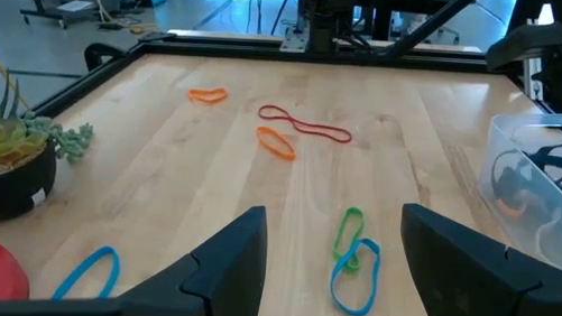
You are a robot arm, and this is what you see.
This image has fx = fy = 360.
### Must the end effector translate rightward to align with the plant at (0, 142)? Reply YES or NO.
NO

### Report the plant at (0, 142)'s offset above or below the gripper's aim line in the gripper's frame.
Move 4.2 centimeters down.

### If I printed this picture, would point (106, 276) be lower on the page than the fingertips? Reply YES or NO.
YES.

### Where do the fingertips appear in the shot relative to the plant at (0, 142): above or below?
In the shot, the fingertips are below the plant at (0, 142).

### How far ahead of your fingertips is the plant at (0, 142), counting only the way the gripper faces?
About 19.5 centimeters along the axis.

